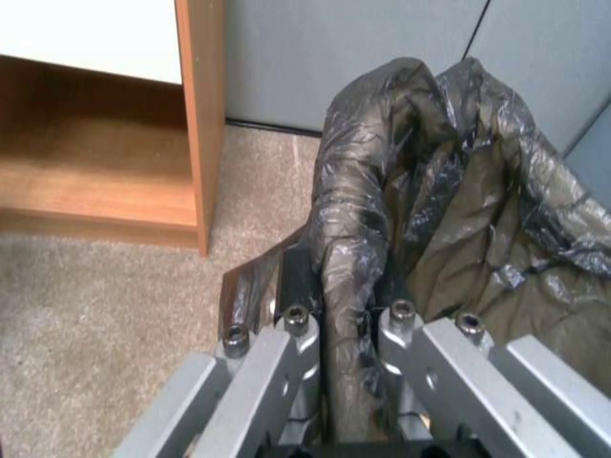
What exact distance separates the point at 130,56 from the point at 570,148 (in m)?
1.12

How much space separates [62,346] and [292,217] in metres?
0.44

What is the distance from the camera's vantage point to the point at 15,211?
1.705 feet

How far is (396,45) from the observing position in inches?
27.67

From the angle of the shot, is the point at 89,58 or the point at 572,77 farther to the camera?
the point at 572,77

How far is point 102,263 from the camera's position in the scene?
1.886 feet

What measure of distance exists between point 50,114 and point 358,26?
0.65 m

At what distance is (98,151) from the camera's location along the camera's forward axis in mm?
608

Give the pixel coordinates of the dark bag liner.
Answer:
(446, 210)

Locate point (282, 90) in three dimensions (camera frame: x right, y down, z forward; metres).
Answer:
(-0.056, -0.260, 0.767)

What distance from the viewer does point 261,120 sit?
822 millimetres

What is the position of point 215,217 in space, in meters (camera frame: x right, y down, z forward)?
(-0.190, -0.023, 0.662)

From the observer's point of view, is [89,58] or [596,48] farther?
[596,48]

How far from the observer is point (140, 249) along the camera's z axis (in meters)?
0.61

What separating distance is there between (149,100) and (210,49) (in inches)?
12.06

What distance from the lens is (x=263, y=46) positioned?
69.3 centimetres

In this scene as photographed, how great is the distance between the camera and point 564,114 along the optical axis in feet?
2.75

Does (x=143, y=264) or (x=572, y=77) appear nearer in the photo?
(x=143, y=264)
